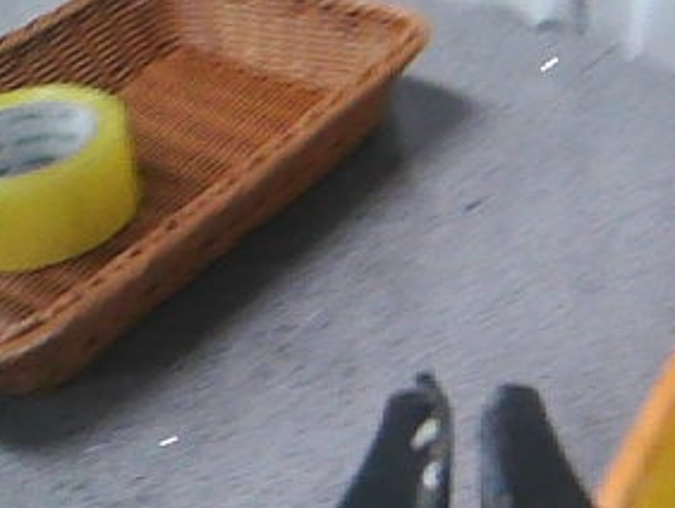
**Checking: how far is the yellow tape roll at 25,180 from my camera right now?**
Approximately 611 mm.

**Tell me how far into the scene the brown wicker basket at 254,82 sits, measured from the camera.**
It's about 757 mm away.

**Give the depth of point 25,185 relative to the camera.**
Estimated at 607 mm.

